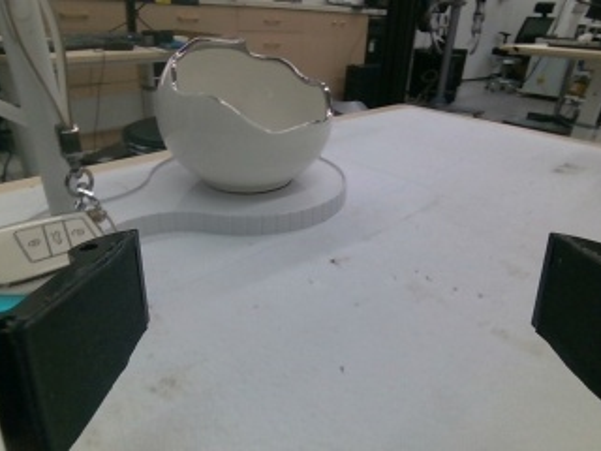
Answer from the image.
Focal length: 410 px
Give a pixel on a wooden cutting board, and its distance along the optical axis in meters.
Not in the image.
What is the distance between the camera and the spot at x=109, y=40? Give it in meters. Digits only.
1.400
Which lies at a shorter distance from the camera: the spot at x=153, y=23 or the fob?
fob
